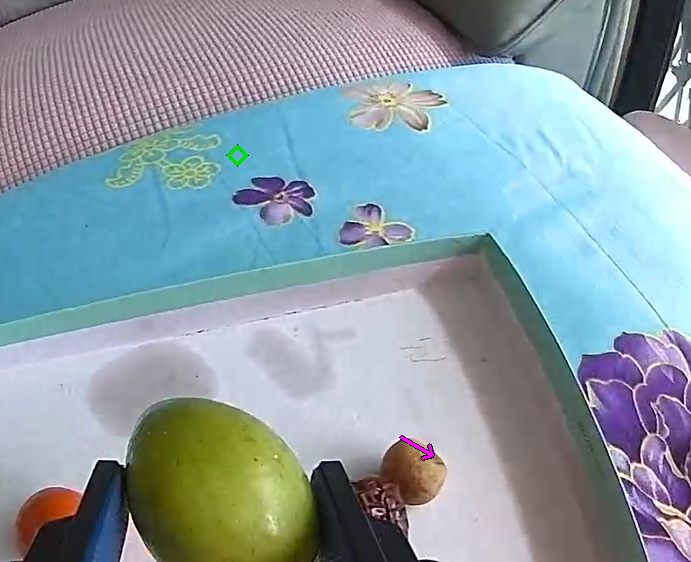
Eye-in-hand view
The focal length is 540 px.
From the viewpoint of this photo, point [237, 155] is 0.345 metres away.
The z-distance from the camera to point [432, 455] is 0.195 metres.
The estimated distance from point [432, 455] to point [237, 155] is 0.236 metres.
